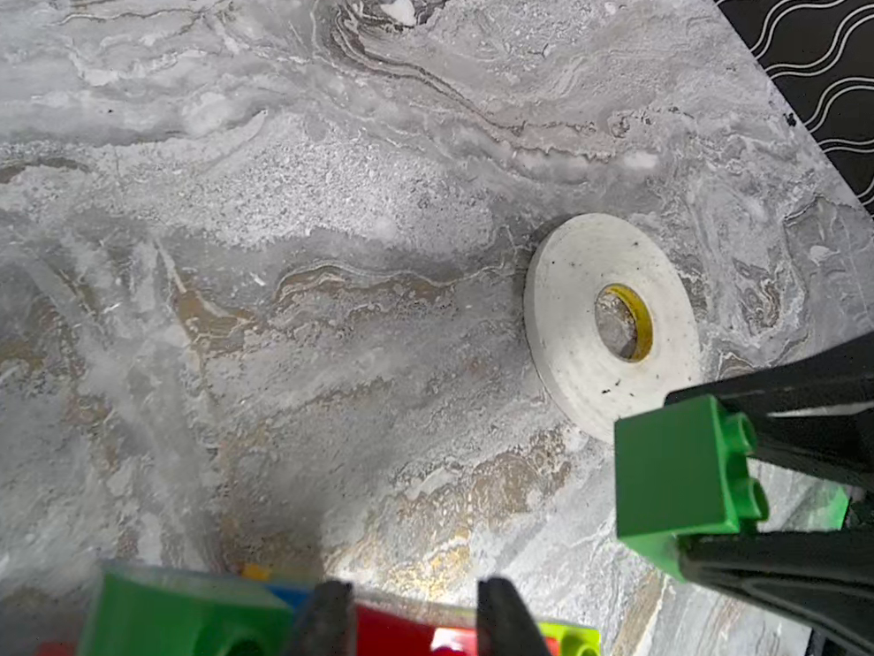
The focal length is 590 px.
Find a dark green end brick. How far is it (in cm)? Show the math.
Pixel: (685, 483)
Opposite edges: (616, 502), (750, 476)
Apparent span = √((750 - 616)² + (502 - 476)²) = 136 px
True span ≈ 3.3 cm
Distance from the camera = focal length · true span / apparent span = 590 · 3.3 / 136 = 14.3 cm
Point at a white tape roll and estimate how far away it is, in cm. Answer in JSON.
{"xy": [596, 255], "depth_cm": 33.0}
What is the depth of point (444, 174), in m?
0.311
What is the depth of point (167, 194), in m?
0.241
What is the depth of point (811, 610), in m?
0.139
